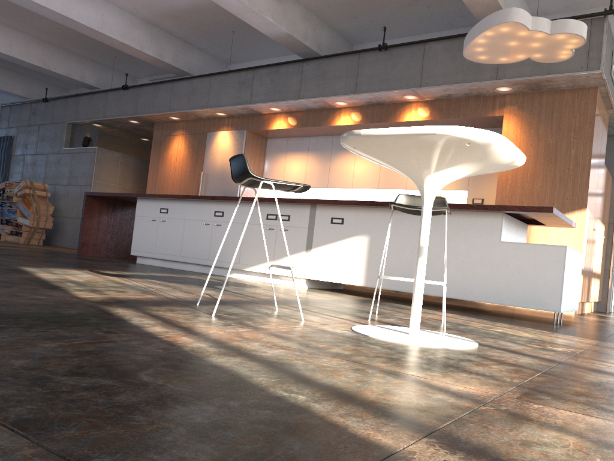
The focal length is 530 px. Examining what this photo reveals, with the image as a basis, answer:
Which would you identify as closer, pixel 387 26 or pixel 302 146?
pixel 387 26

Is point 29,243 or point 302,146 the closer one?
point 302,146

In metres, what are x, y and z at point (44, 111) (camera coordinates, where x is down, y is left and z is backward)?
(-3.00, 6.58, -12.23)

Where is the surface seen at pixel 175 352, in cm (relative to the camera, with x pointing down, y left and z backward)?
(34, 47, -163)

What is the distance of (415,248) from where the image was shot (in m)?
5.09

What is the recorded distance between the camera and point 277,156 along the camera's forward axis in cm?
961

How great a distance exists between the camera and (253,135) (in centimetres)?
948

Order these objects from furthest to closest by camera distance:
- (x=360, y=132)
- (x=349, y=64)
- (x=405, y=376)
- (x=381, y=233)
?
(x=349, y=64) > (x=381, y=233) > (x=360, y=132) > (x=405, y=376)

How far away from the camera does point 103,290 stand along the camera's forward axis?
10.5 feet

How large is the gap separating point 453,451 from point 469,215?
4.03 m

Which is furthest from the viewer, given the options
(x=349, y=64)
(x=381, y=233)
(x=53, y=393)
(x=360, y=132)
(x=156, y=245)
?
(x=349, y=64)

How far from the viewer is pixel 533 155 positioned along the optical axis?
6607 millimetres

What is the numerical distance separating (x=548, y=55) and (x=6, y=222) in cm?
1098

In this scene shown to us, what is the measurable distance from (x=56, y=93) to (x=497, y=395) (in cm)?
1468

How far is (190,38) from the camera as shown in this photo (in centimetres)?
941

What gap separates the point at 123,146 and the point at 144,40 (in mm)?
3370

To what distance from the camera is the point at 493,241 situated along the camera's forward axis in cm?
469

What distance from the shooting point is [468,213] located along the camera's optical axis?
4834mm

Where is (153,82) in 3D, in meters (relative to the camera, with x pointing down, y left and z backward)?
(-2.98, 3.29, -9.94)

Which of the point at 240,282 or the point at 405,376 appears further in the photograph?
the point at 240,282

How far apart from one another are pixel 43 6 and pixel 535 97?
6866mm

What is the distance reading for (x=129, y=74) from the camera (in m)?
11.9

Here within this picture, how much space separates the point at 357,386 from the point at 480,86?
606 centimetres
